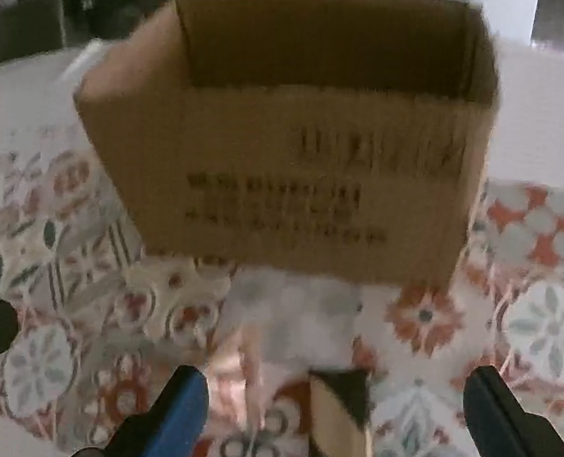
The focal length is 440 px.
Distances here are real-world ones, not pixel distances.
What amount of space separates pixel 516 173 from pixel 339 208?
0.671 ft

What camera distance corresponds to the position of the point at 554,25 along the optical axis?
7.014ft

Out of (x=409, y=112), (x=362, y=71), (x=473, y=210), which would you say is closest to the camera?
(x=409, y=112)

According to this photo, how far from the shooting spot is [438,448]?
0.215 m

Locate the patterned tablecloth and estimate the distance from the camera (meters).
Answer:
(558, 324), 0.248 meters

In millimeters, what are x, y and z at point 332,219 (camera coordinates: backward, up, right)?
(-249, 5, 29)

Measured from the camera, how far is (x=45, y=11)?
70.4 cm

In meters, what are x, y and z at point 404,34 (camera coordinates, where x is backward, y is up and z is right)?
(-0.285, 0.141, 0.084)

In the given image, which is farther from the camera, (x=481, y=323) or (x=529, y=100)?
(x=529, y=100)

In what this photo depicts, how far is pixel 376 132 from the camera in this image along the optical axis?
0.192 metres

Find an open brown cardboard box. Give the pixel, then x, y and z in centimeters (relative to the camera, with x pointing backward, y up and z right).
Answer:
(301, 146), at (-21.1, 4.0, 0.9)

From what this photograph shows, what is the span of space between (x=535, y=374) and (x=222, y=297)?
217 mm

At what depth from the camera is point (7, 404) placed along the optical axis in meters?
0.270

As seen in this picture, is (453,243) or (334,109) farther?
(453,243)

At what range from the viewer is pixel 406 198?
21.9 cm

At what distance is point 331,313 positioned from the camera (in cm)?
28.4

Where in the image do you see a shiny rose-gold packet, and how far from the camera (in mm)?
(237,374), 234 mm

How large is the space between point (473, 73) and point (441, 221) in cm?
10.3

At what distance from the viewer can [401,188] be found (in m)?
0.214

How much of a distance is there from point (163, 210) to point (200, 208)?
0.104 feet
